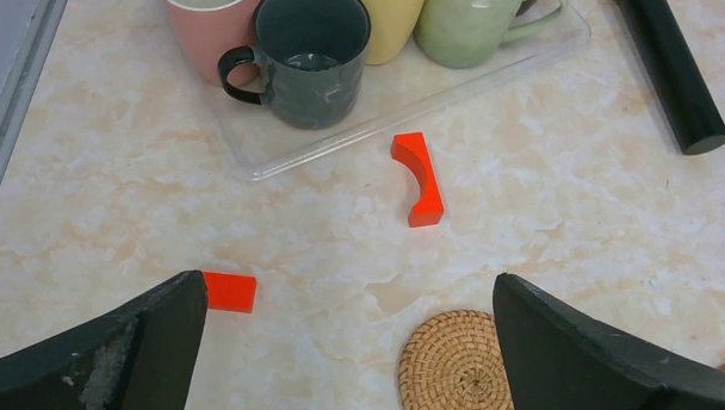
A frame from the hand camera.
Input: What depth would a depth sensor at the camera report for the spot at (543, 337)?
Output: 111 mm
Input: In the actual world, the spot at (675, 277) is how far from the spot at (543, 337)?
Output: 383 mm
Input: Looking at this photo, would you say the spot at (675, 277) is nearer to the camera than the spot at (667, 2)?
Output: yep
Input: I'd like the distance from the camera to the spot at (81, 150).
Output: 431 mm
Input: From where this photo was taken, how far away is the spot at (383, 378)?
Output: 370 mm
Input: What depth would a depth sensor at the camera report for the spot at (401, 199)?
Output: 436 mm
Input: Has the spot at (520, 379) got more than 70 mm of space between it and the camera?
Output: yep
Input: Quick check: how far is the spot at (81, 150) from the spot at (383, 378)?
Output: 314 mm
